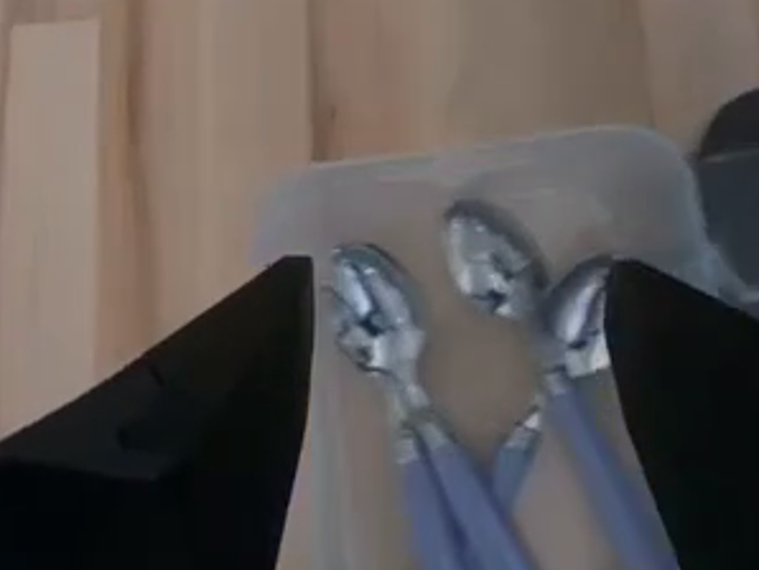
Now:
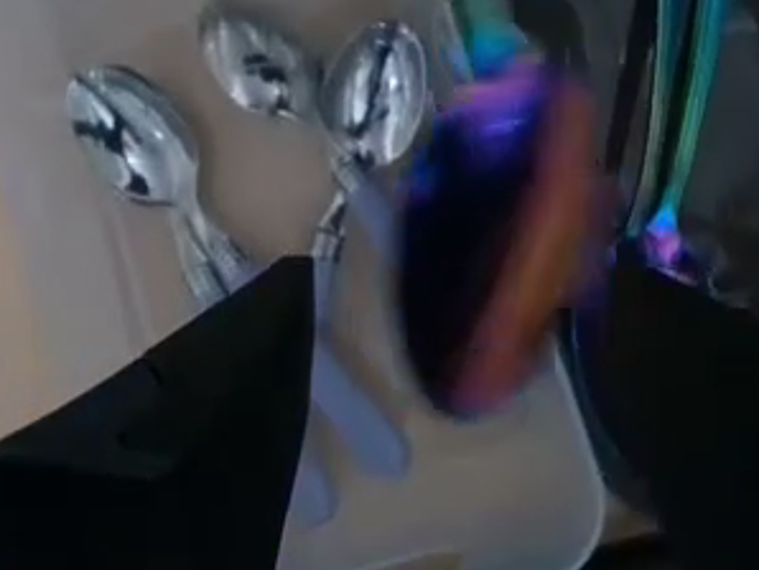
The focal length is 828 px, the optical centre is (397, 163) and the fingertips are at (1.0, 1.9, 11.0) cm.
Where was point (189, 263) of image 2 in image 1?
[396, 431]
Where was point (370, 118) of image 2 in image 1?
[585, 332]
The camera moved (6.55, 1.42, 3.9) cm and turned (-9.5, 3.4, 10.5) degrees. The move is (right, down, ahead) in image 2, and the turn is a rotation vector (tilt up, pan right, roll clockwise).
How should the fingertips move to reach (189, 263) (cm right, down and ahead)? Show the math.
Match in image 1: (396, 431)
Lens distortion: small
With the camera's turn undone = (396, 431) rotated by (9.5, -3.4, -10.5) degrees = (383, 287)
Parallax in x = 383 - 189 = 194 px
Pixels from centre = 383 - 397 = -14 px
Depth = (focal length * move right - pixels from centre * move ahead) / parallax = (828 * 6.55 - (-14) * 3.9) / 194 = (5423.4 - (-54.6)) / 194 = 5478 / 194 = 28.2 cm
Right of the camera = (x - centre x) * depth / focal length = (189 - 397) * 28.2 / 828 = -7.1 cm
Down from the camera = (y - centre y) * depth / focal length = (263 - 163) * 28.2 / 828 = 3.4 cm
Offset = (right, down, depth) - fingertips = (-7.1, 3.4, 28.2) - (1.0, 1.9, 11.0) = (-8.1, 1.5, 17.2) cm
Between the fingers? no
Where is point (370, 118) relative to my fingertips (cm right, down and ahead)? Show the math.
Match in image 1: (585, 332)
Lens distortion: small
With the camera's turn undone = (585, 332) rotated by (9.5, -3.4, -10.5) degrees = (546, 161)
Parallax in x = 546 - 370 = 176 px
Pixels from centre = 546 - 397 = 149 px
Depth = (focal length * move right - pixels from centre * move ahead) / parallax = (828 * 6.55 - 149 * 3.9) / 176 = (5423.4 - 581.1) / 176 = 4842.3 / 176 = 27.5 cm
Right of the camera = (x - centre x) * depth / focal length = (370 - 397) * 27.5 / 828 = -0.9 cm
Down from the camera = (y - centre y) * depth / focal length = (118 - 163) * 27.5 / 828 = -1.5 cm
Offset = (right, down, depth) - fingertips = (-0.9, -1.5, 27.5) - (1.0, 1.9, 11.0) = (-1.9, -3.4, 16.5) cm
Between the fingers? no
